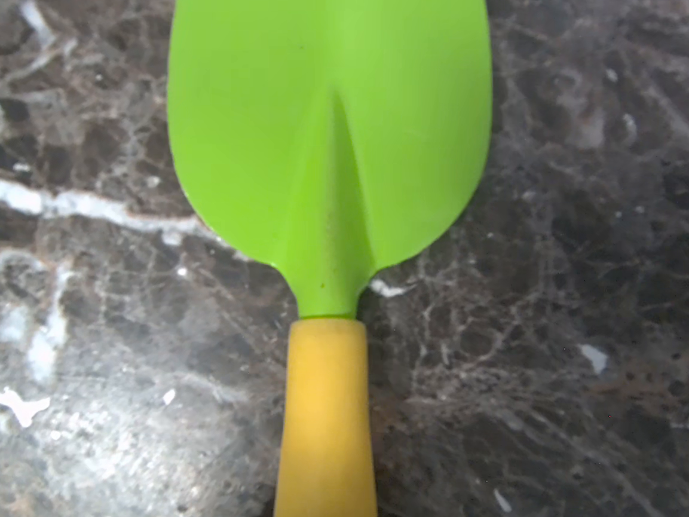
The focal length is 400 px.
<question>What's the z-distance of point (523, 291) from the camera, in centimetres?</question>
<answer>Somewhere near 10 cm.</answer>
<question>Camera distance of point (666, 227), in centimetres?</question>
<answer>Approximately 11 cm.</answer>
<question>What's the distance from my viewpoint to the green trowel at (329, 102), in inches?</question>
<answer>The camera is 4 in from the green trowel at (329, 102).</answer>
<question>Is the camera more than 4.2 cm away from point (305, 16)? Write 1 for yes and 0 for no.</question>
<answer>1</answer>
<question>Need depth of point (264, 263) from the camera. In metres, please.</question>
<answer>That's 0.10 m.</answer>
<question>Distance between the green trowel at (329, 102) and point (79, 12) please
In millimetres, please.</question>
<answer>About 65 mm.</answer>
